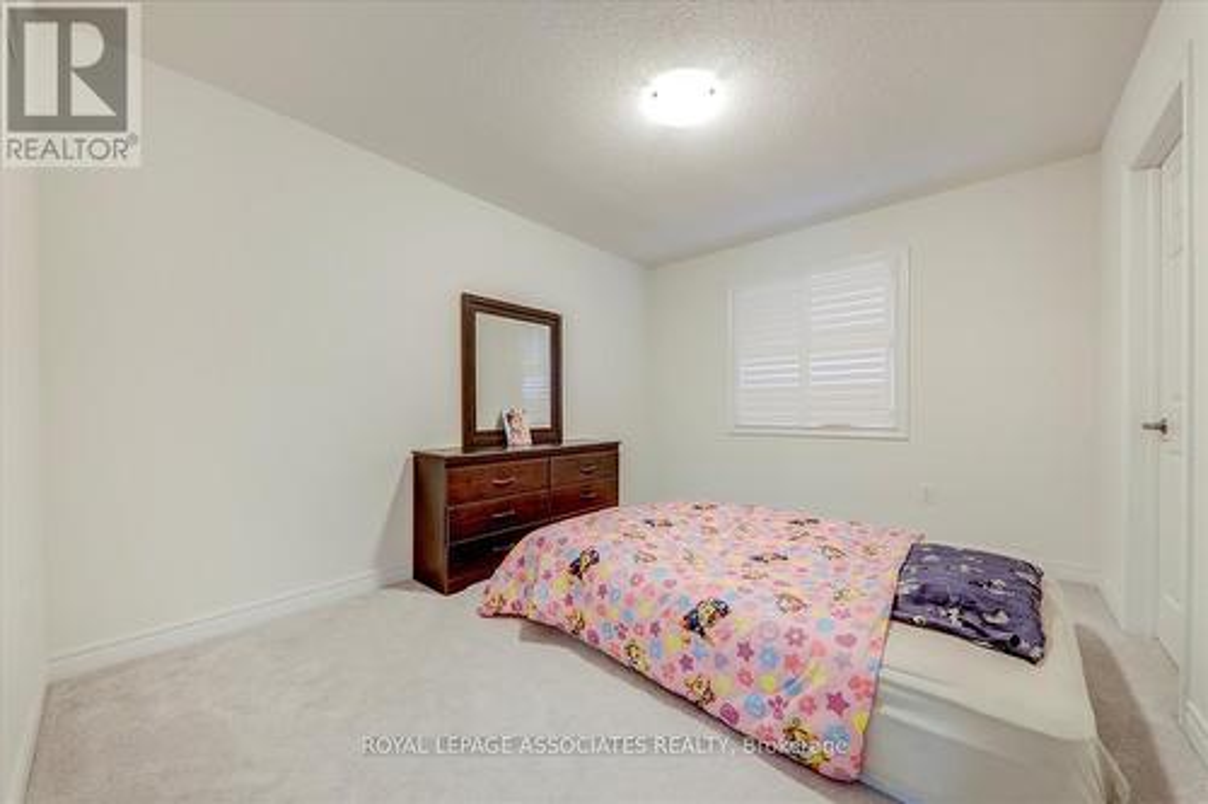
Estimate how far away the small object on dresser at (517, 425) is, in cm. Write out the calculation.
Opposite edges: (517, 408), (517, 448)
Real span ~ 27.8 cm
Span in pixels = 448 - 408 = 40 px
Focal length ~ 510 px
Distance from the camera = focal length * real span / span in pixels = 510 * 27.8 / 40 = 354.4 cm
